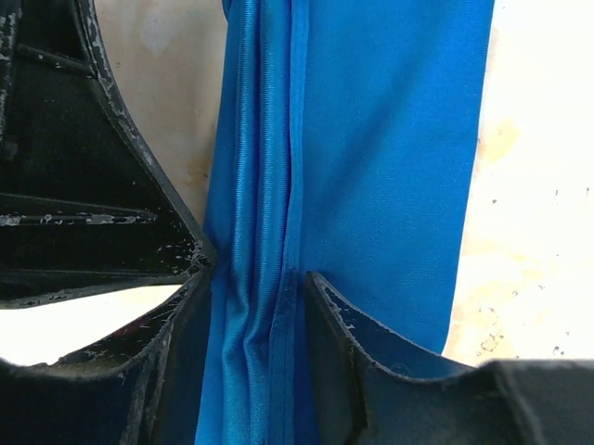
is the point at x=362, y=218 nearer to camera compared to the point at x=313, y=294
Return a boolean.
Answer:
False
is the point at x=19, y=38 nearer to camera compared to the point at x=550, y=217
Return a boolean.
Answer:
True
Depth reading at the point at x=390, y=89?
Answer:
0.152 meters
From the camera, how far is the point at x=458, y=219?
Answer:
0.159 meters
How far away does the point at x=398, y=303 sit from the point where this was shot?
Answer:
0.161 meters
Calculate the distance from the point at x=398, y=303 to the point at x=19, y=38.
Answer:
0.146 meters
